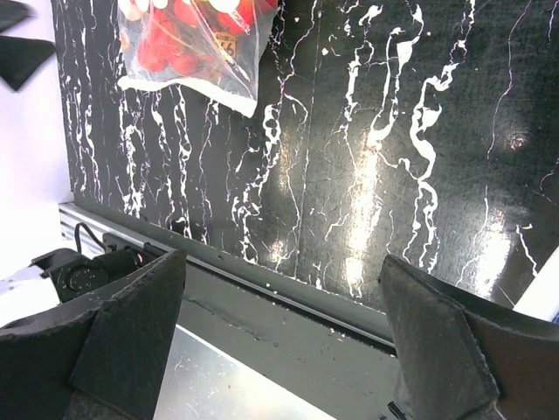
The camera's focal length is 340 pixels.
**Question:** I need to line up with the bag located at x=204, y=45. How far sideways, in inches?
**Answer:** It's 2.9 in left.

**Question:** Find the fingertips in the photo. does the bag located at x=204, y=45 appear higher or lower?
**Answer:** In the photo, the bag located at x=204, y=45 appears higher than the fingertips.

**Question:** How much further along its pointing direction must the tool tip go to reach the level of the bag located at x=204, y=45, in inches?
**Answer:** Around 10.3 in to go.

